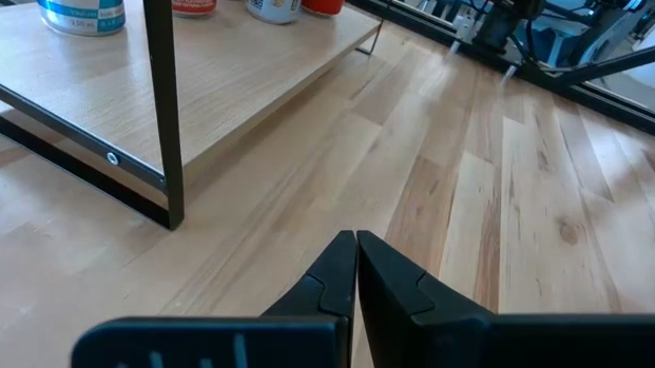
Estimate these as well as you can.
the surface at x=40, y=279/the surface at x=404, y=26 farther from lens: the surface at x=404, y=26
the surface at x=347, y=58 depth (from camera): 46 centimeters
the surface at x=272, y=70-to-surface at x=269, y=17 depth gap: 6 centimeters
